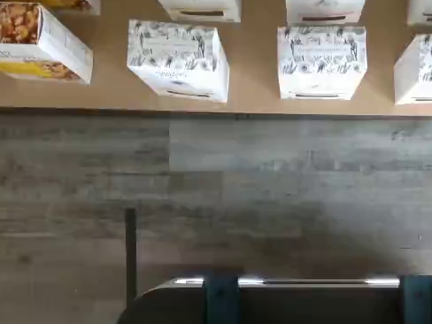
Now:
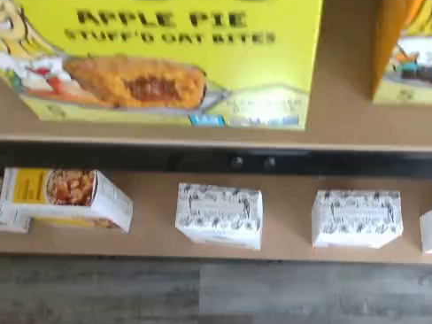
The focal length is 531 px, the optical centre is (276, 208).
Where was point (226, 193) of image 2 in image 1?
[179, 30]
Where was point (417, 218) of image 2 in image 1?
[391, 67]
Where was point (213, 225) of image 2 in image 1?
[167, 65]
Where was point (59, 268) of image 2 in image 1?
[26, 125]
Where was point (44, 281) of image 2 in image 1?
[13, 138]
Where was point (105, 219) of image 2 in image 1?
[59, 63]
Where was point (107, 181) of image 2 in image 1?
[57, 22]
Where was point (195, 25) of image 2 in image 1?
out of view
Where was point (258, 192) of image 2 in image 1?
[214, 29]
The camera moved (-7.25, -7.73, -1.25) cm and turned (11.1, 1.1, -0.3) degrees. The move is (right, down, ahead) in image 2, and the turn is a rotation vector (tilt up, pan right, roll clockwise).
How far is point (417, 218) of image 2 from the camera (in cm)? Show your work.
In image 1: (391, 67)
Lens distortion: small
Corrected for the turn = (391, 67) rotated by (-11.1, -1.1, 0.3) degrees = (377, 174)
Parallax in y = 174 − 218 = -44 px
Pixels from centre = 174 − 208 = -34 px
Depth = (focal length × move down − pixels from centre × move ahead) / parallax = (531 × (-7.73) − (-34) × (-1.25)) / (-44) = (-4104.63 − 42.5) / (-44) = -4147.13 / (-44) = 94.3 cm
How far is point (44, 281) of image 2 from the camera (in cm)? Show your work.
In image 1: (13, 138)
Lens distortion: small
Corrected for the turn = (13, 138) rotated by (-11.1, -1.1, 0.3) degrees = (2, 240)
Parallax in x = 2 − 44 = -42 px
Pixels from centre = 2 − 276 = -274 px
Depth = (focal length × move right − pixels from centre × move ahead) / parallax = (531 × (-7.25) − (-274) × (-1.25)) / (-42) = (-3849.75 − 342.5) / (-42) = -4192.25 / (-42) = 99.8 cm
